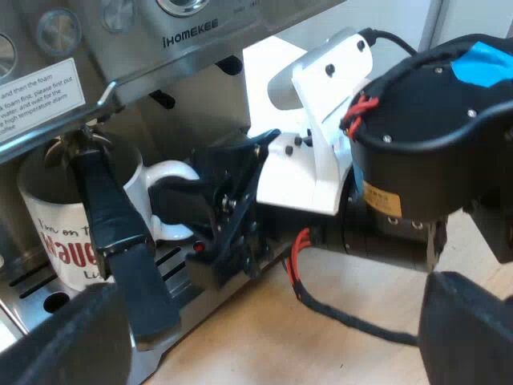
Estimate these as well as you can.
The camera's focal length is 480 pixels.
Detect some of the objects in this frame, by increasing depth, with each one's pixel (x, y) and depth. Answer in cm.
1. black portafilter: [123, 243]; 22.4 cm
2. silver espresso machine: [166, 78]; 26.6 cm

